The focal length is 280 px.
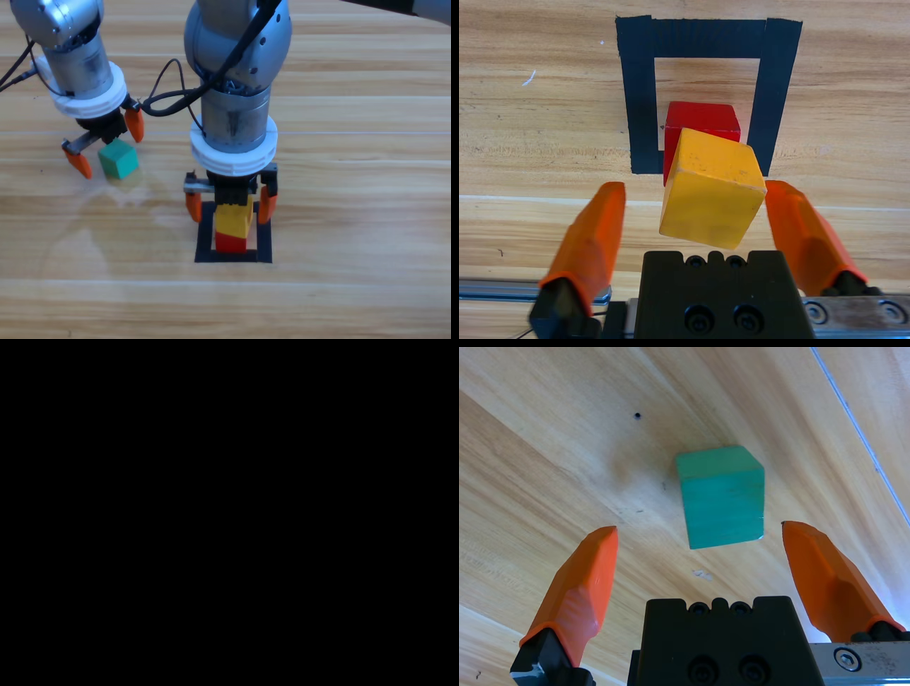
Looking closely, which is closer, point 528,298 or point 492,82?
point 492,82

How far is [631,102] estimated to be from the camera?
178 mm

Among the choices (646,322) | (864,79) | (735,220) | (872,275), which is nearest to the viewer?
(646,322)

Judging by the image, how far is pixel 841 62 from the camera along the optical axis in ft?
0.53

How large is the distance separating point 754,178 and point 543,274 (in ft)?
0.85

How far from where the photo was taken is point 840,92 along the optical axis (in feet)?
0.56

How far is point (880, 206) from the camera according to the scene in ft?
0.72

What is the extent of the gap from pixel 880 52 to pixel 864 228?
145mm

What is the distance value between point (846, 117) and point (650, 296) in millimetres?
172

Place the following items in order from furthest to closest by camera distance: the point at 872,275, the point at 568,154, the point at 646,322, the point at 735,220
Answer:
the point at 872,275 > the point at 568,154 > the point at 735,220 > the point at 646,322

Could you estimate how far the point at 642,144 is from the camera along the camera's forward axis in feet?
0.64

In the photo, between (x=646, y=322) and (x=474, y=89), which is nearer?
(x=646, y=322)

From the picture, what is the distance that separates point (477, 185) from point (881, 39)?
0.974 feet

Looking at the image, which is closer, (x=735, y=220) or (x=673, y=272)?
(x=673, y=272)

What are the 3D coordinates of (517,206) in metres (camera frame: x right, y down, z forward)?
(-0.141, 0.026, 0.231)

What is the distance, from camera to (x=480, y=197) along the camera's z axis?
22.7 centimetres

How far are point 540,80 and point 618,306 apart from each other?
0.15m

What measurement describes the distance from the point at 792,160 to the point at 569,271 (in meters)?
0.16

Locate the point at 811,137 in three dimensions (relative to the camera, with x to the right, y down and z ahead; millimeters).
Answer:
(87, -26, 187)

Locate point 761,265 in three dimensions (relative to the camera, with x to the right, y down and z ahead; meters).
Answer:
(0.022, 0.026, 0.078)

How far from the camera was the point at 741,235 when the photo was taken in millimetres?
129

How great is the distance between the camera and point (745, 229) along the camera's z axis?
12.6 cm

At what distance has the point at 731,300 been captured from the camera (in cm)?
6.9
